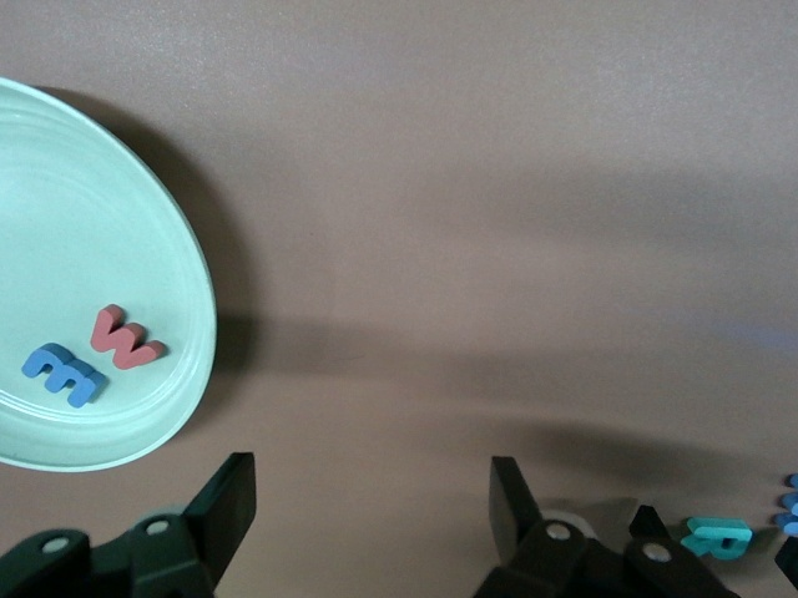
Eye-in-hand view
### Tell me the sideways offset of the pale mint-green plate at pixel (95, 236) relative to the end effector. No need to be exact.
Estimate: 0.14 m to the left.

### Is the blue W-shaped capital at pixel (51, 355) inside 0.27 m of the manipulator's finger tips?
yes

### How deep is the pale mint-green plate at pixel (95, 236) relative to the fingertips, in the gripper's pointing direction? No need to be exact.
Something like 0.08 m.

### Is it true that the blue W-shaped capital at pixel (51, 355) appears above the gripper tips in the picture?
Yes.

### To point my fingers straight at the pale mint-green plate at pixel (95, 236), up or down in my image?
Up, in its own frame.

